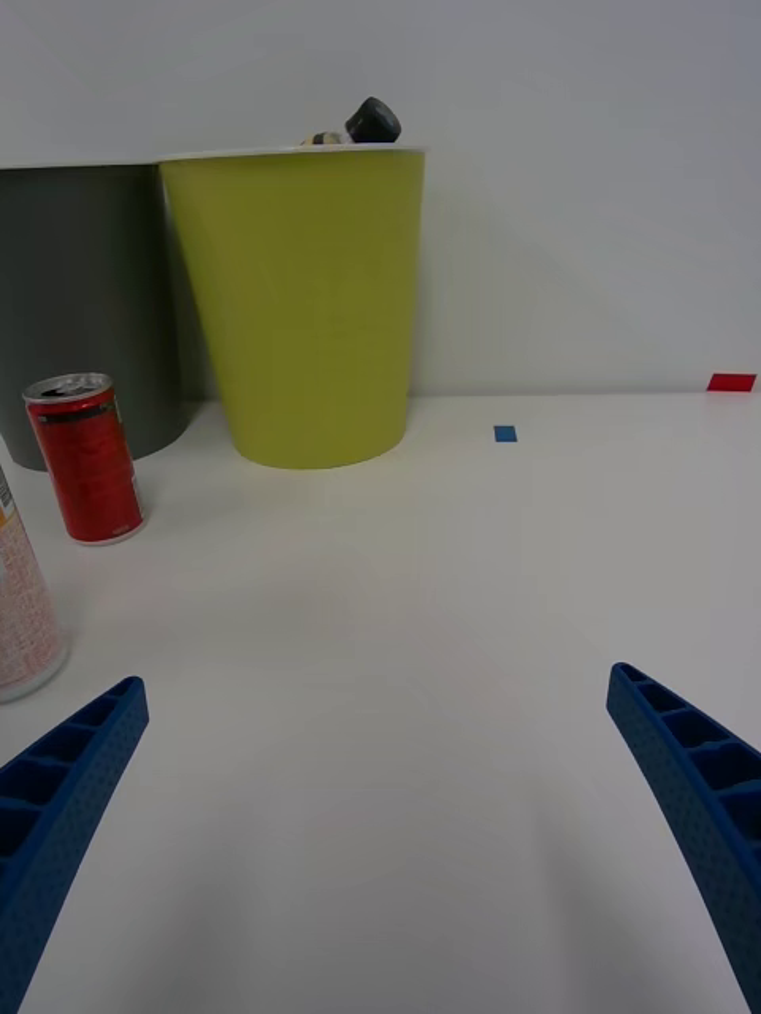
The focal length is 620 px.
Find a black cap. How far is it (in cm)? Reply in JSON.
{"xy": [373, 119], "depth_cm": 39.6}
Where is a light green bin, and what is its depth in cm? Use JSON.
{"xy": [302, 301], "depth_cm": 43.8}
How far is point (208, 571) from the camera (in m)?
0.389
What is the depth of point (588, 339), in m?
0.624
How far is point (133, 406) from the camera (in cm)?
52.3
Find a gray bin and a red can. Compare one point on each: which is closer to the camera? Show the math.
Gray bin: pixel (80, 301), depth ≈ 45.6 cm
Red can: pixel (83, 458), depth ≈ 39.0 cm
Compare the depths: 39.0 < 45.6
Closer: red can
